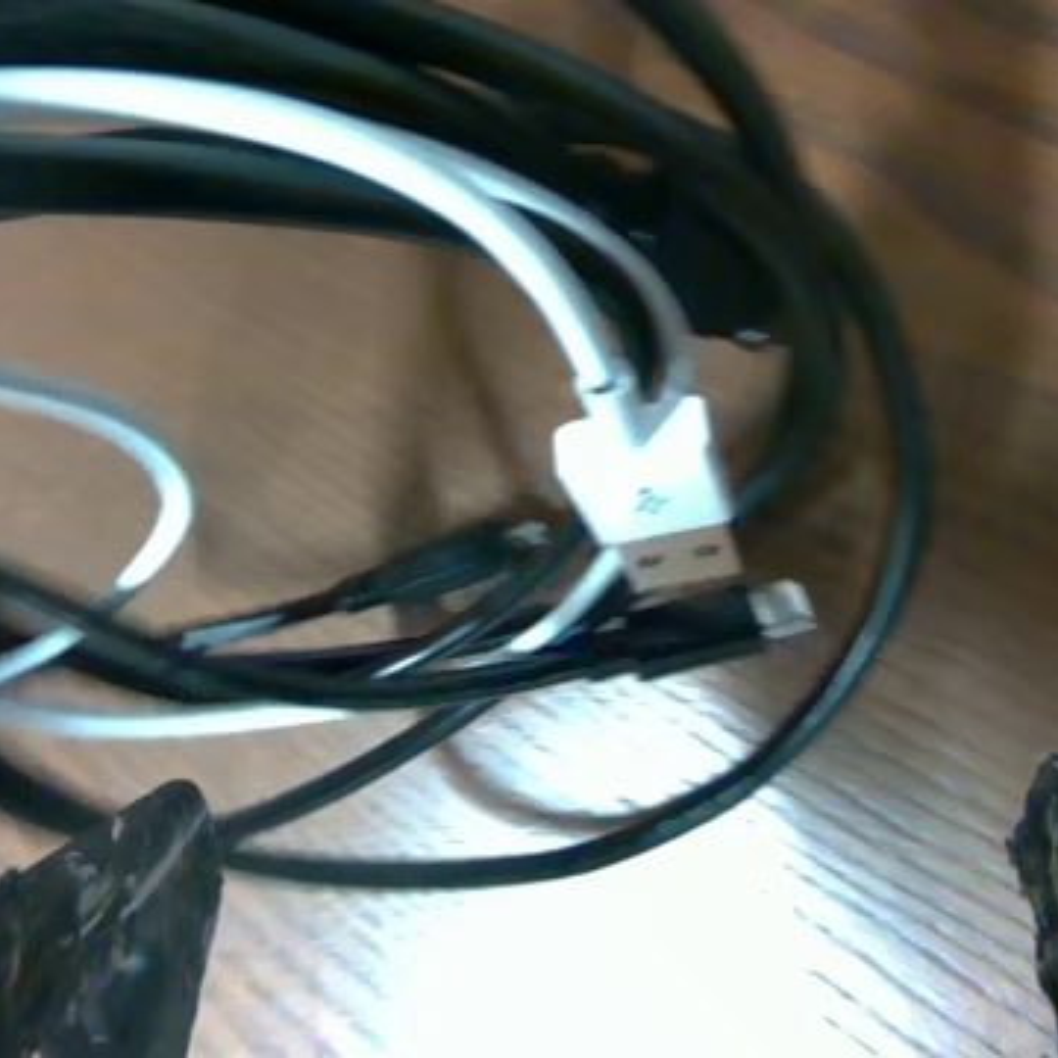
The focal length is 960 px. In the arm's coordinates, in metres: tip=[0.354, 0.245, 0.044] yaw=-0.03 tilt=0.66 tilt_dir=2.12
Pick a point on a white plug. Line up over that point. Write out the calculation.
White plug: pixel (648, 489)
Where the gripper would land: (731, 793)
Gap right in the picture: about 0.003 m
Gap up in the picture: about 0.040 m
Picture right, in the arm's axes = (cos(yaw), sin(yaw)) = (cos(-0.03), sin(-0.03)) = (1.000, -0.030)
Picture up, in the arm's axes = (-sin(yaw), cos(yaw)) = (0.030, 1.000)
Move = gap right * picture right + gap up * picture up = 0.003 * (1.000, -0.030) + 0.040 * (0.030, 1.000) = (0.004, 0.040) m
Goal = tip + move = (0.354, 0.245) + (0.004, 0.040) = (0.358, 0.285) m
Distance to move = sqrt(0.004^2 + 0.040^2) = 0.040 m
Lined up to begin with (within 0.02 m)? 0.040 >= 0.02, so no
